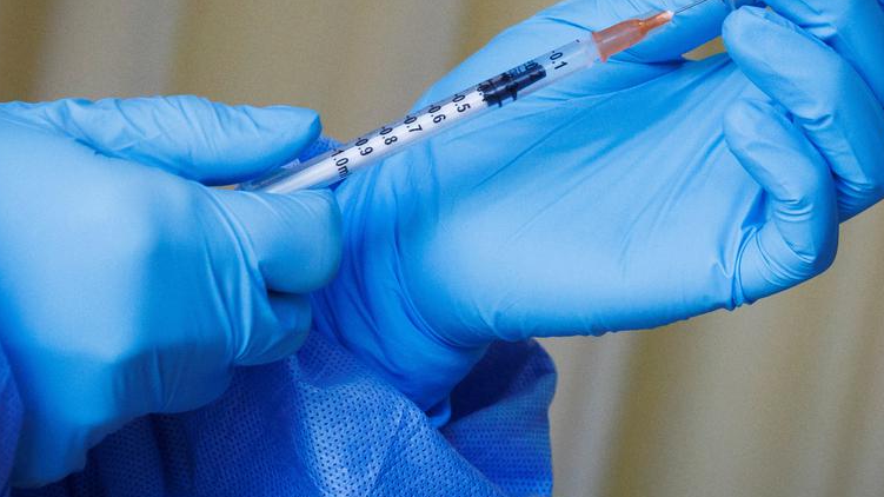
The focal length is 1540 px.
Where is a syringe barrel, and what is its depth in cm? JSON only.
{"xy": [430, 119], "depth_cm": 31.7}
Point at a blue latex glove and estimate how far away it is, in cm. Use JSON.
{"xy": [644, 160], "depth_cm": 33.5}
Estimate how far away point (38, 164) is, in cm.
27.7
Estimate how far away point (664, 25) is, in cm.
32.3
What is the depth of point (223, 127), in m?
0.310
